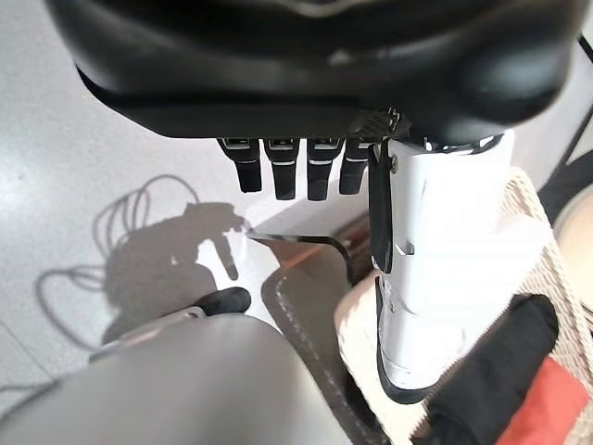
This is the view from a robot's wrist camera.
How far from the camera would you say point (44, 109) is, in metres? 0.540 metres.
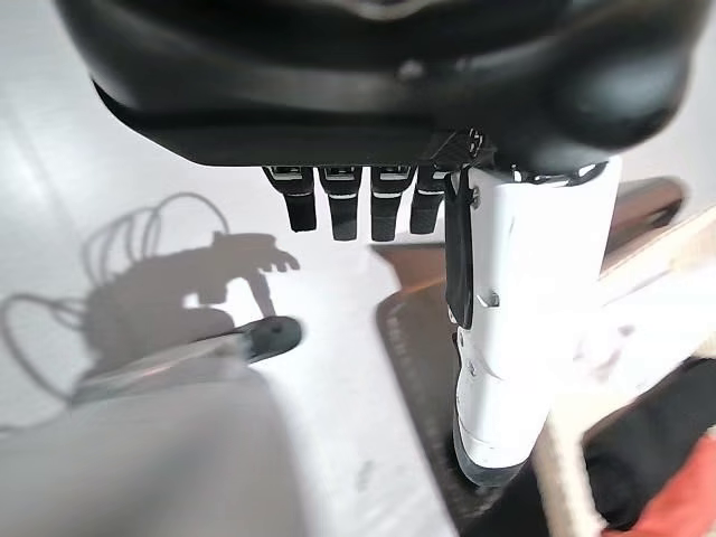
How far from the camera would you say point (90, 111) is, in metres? 0.540 metres.
